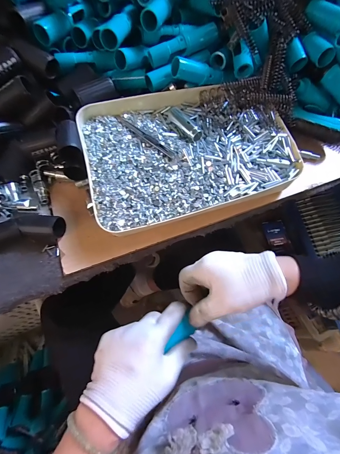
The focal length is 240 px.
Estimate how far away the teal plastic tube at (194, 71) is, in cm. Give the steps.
Edges: (170, 65), (223, 80)
Actual size ≈ 9.1 cm
Size in pixels = √((223 - 170)² + (80 - 65)²) = 55 px
Distance from the camera = focal length × actual size / size in pixels = 240 × 9.1 / 55 = 39.7 cm
